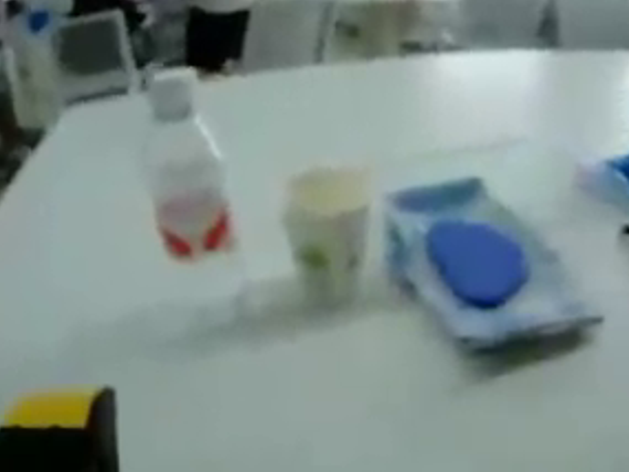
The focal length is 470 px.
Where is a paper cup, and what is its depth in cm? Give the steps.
Pixel: (329, 197)
Endpoints: (326, 168), (326, 303)
Size in the image = 303 - 168 = 135 px
Real size ≈ 10.0 cm
Depth = focal length × real size / size in the image = 470 × 10.0 / 135 = 34.8 cm
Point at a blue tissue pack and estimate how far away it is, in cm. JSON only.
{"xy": [471, 261], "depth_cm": 36.2}
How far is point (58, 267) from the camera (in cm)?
35.7
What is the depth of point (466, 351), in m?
0.290
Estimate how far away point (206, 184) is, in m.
0.266
